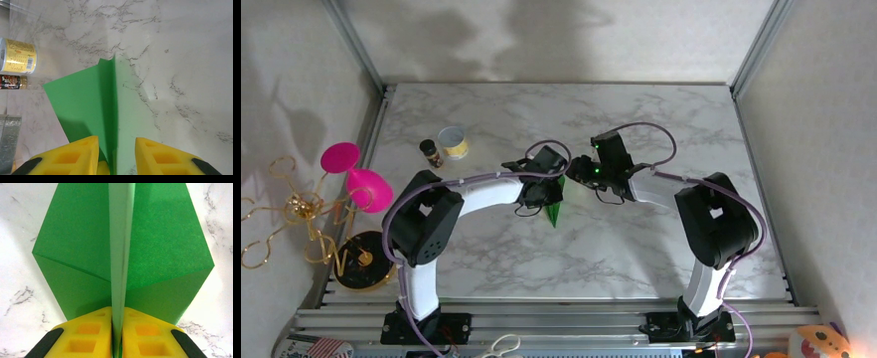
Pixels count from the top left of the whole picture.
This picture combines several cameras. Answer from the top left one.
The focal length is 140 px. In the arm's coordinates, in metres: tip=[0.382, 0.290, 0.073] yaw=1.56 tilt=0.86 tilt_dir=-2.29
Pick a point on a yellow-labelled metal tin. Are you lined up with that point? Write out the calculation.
Yellow-labelled metal tin: pixel (16, 56)
Going straight down, the gripper lands at: (158, 130)
Error right in the picture ≈ -0.297 m
Error up in the picture ≈ 0.124 m
Picture right, in the arm's axes = (cos(yaw), sin(yaw)) = (cos(1.56), sin(1.56)) = (0.011, 1.000)
Picture up, in the arm's axes = (-sin(yaw), cos(yaw)) = (-1.000, 0.011)
Move = error right · picture right + error up · picture up = -0.297 · (0.011, 1.000) + 0.124 · (-1.000, 0.011) = (-0.127, -0.296) m
Target = tip + move = (0.382, 0.290) + (-0.127, -0.296) = (0.255, -0.006) m
Distance to move = √((-0.127)² + (-0.296)²) = 0.322 m
Lined up (within 0.02 m)? 0.322 ≥ 0.02, so no
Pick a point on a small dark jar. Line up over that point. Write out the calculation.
Small dark jar: pixel (12, 82)
Going straight down, the gripper lands at: (158, 130)
Error right in the picture ≈ -0.363 m
Error up in the picture ≈ 0.074 m
Picture right, in the arm's axes = (cos(yaw), sin(yaw)) = (cos(1.56), sin(1.56)) = (0.011, 1.000)
Picture up, in the arm's axes = (-sin(yaw), cos(yaw)) = (-1.000, 0.011)
Move = error right · picture right + error up · picture up = -0.363 · (0.011, 1.000) + 0.074 · (-1.000, 0.011) = (-0.078, -0.362) m
Target = tip + move = (0.382, 0.290) + (-0.078, -0.362) = (0.304, -0.072) m
Distance to move = √((-0.078)² + (-0.362)²) = 0.370 m
Lined up before the move (within 0.02 m)? 0.370 ≥ 0.02, so no
